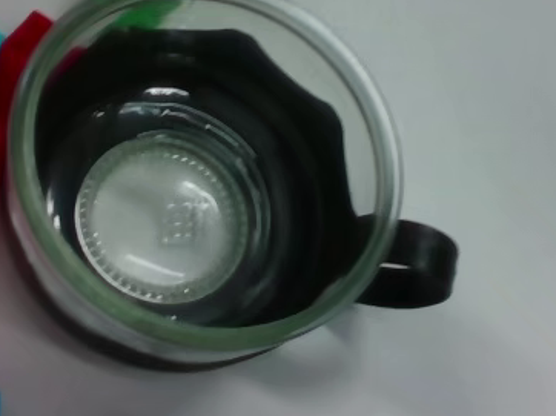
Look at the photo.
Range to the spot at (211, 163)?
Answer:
Roughly 8.7 in from the viewpoint.
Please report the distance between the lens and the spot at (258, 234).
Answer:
It's roughly 8.5 in from the lens.
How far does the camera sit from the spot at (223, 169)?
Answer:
Somewhere near 8.7 in.
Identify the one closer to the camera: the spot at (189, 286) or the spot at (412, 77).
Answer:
The spot at (189, 286), by the look of it.
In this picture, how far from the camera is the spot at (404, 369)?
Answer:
Maybe 8.9 in.
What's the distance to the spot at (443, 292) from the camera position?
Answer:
Close to 7.8 in.
